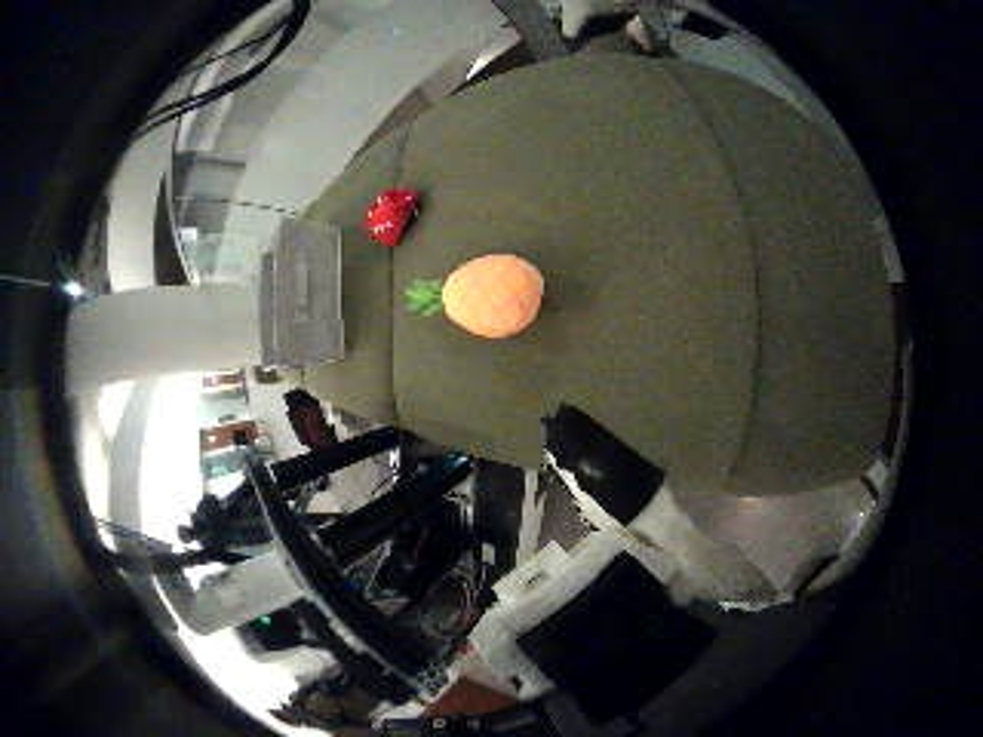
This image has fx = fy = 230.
Horizontal move in the image needed to bring the orange pineapple-shaped toy at (493, 296) to the grey square container at (299, 293): left.
In terms of distance from the viewer, the red strawberry-like toy at (391, 216) is, compared with the orange pineapple-shaped toy at (493, 296), farther.
Seen from the camera, the offset of the red strawberry-like toy at (391, 216) from the grey square container at (299, 293) is 25cm right, 8cm up and 8cm back.
